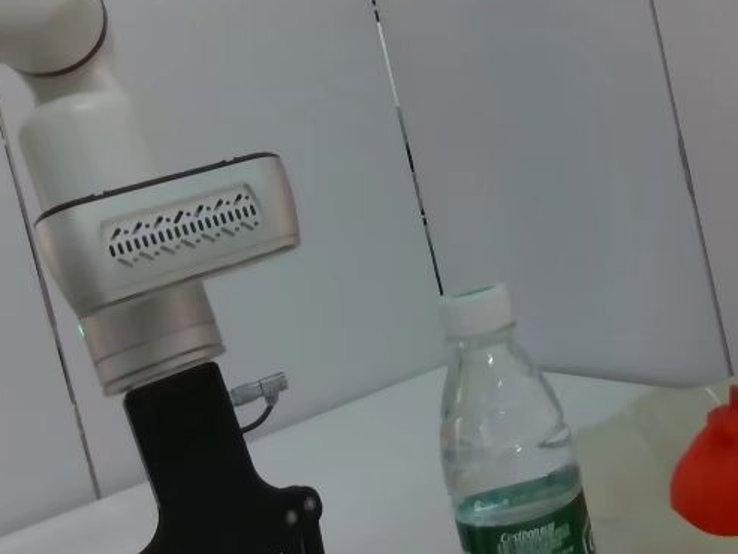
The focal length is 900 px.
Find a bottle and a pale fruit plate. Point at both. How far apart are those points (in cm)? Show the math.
Bottle: pixel (509, 466), depth ≈ 38.5 cm
Pale fruit plate: pixel (629, 454), depth ≈ 55.3 cm
Offset in the image plane ≈ 8.9 cm
Depth offset = 55.3 − 38.5 = 16.8 cm
Straight-line distance = √(offset in the image plane² + depth offset²) = √(8.9² + 16.8²) = 19.0 cm
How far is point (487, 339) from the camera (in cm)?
39.2
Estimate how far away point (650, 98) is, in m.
0.730
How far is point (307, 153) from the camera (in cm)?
97.5
